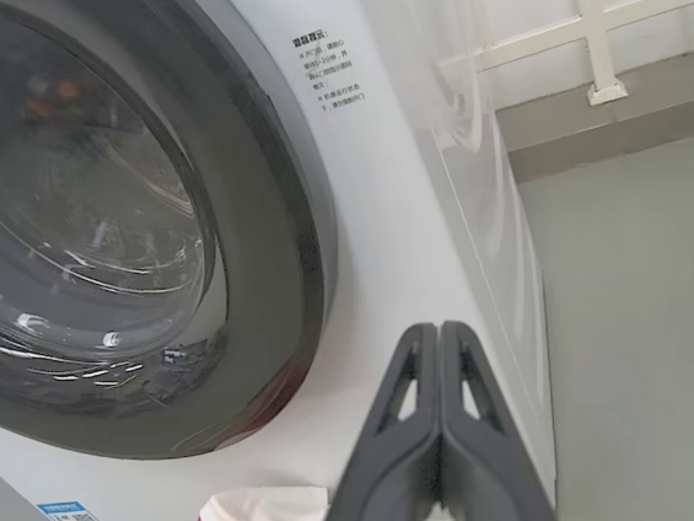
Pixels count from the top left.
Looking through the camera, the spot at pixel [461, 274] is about 39.9 cm away.
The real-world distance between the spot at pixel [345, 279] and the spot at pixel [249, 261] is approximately 7.2 cm.
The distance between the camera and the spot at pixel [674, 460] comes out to 51.8 cm.
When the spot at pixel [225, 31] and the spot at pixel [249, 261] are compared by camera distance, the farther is the spot at pixel [249, 261].
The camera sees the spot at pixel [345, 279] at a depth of 42.0 cm.
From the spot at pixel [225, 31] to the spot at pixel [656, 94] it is 93.1 cm.
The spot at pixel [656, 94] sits 100.1 cm from the camera.
